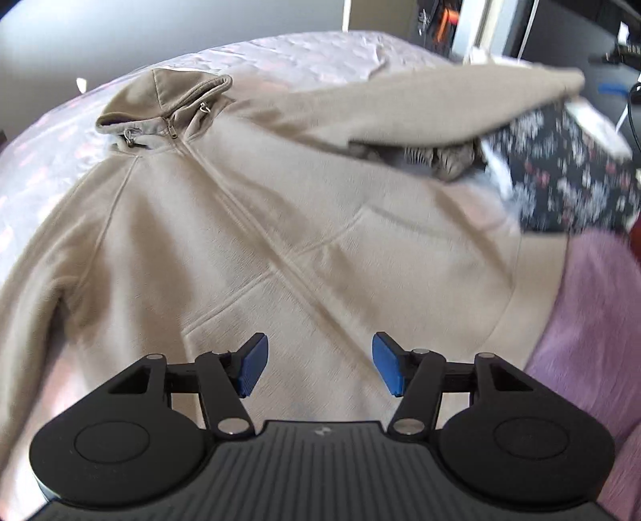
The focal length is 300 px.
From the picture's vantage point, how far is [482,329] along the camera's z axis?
28.2 centimetres

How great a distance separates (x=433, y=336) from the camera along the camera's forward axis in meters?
0.279

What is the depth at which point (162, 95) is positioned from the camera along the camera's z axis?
0.477 metres

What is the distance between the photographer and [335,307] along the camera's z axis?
29.3 cm

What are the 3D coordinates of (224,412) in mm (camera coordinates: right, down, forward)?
(-24, 35, 64)

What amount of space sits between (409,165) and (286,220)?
24.1 cm

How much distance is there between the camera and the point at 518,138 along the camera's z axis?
36.9 centimetres

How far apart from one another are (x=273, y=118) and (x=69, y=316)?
42.9cm

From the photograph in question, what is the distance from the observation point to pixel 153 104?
47.1cm

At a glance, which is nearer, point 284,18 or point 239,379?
point 239,379

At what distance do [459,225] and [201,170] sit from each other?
0.359 m

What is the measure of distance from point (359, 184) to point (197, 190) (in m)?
0.217

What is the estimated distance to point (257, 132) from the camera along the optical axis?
0.425 m

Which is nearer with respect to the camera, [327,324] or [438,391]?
[438,391]

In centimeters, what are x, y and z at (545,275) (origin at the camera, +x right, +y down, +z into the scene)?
(29.3, 1.1, 31.1)

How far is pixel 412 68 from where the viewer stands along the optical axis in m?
0.757

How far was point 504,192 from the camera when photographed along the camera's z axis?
419mm

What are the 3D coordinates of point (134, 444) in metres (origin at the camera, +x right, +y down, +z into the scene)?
(-0.039, 0.037, 0.045)

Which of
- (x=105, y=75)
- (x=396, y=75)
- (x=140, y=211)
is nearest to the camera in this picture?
(x=140, y=211)

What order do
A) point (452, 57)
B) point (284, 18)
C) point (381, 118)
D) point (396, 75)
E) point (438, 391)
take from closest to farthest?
point (438, 391), point (381, 118), point (396, 75), point (284, 18), point (452, 57)

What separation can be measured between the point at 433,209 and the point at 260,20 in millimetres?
1783

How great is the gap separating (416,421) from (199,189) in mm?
383

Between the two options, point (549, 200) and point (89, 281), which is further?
point (549, 200)
